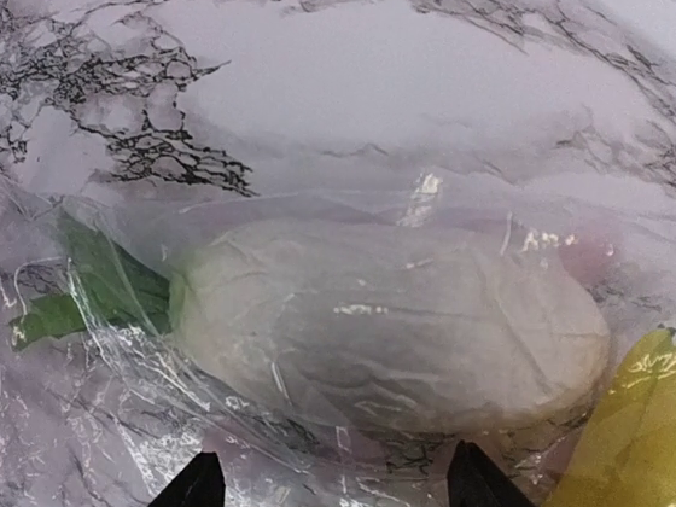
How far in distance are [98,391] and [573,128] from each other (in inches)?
8.30

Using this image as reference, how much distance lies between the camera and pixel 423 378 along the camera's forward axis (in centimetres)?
8.5

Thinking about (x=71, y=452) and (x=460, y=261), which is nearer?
(x=460, y=261)

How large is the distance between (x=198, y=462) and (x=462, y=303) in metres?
0.07

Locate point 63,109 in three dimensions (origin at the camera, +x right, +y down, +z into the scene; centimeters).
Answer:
(-12.8, -6.8, 15.7)

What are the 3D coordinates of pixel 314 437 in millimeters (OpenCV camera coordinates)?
(-8, 62, 131)

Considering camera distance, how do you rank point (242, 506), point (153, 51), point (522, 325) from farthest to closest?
point (153, 51) → point (242, 506) → point (522, 325)

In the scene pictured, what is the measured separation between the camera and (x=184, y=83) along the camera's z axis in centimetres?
15.2

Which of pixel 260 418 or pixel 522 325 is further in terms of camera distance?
pixel 260 418

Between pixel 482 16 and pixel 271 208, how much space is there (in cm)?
11.6

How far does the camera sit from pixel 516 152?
138 mm

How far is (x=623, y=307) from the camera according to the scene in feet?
0.42

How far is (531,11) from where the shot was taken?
0.474 feet

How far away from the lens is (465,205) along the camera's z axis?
137 millimetres

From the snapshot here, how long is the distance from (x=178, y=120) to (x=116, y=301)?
0.07 meters

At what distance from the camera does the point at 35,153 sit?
156mm

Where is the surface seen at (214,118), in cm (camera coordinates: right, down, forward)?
(-4.7, -5.1, 14.8)

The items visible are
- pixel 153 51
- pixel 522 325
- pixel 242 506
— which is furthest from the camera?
pixel 153 51

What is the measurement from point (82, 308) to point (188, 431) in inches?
2.56

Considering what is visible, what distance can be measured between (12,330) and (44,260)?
38mm

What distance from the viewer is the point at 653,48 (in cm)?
13.8

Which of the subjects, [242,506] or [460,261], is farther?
[242,506]

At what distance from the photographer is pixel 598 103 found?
137 mm
